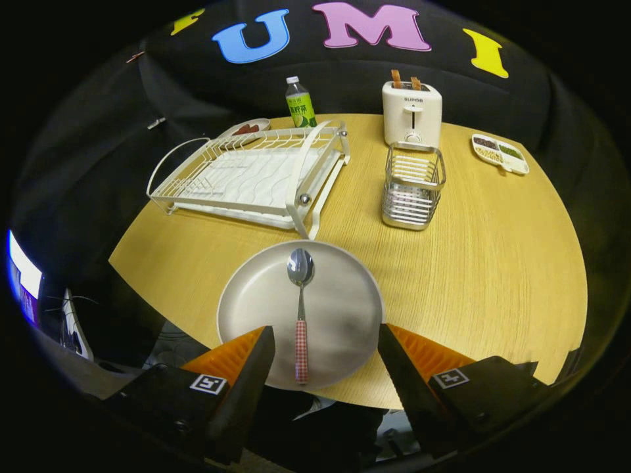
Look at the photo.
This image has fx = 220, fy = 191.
Prompt: Guess how far the round wooden table at (491,263) is from the lens. Measure in centimetres. A rough figure will do. Write numbers in words.
Response: twenty-one centimetres

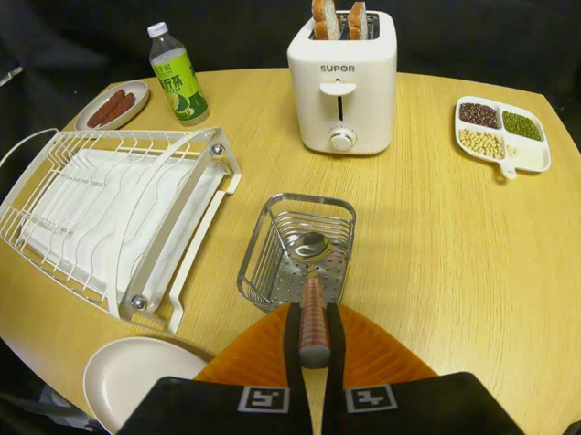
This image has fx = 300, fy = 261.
Prompt: Guess how far the green-labelled bottle at (177,76) is from the lens. Measure in centimetres. A rough figure will do. Write numbers in words.
Response: thirty-eight centimetres

